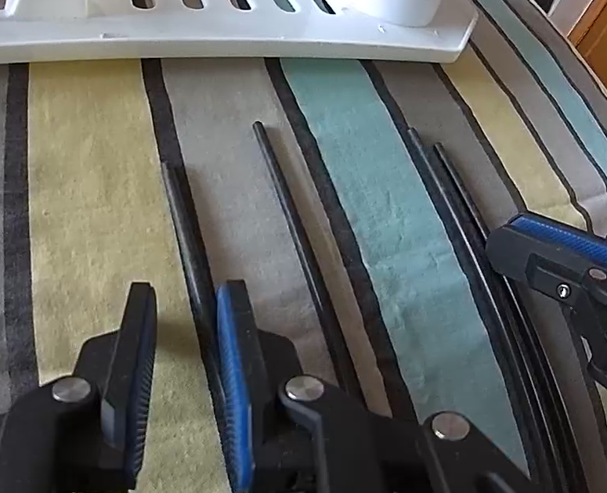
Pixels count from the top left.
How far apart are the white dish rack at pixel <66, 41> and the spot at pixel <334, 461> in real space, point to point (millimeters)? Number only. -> 154
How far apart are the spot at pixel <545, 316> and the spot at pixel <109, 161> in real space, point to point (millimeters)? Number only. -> 180
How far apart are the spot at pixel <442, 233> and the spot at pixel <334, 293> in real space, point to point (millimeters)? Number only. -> 57
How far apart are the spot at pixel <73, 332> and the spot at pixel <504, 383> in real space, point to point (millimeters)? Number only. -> 143
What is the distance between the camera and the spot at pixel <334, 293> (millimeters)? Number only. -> 151
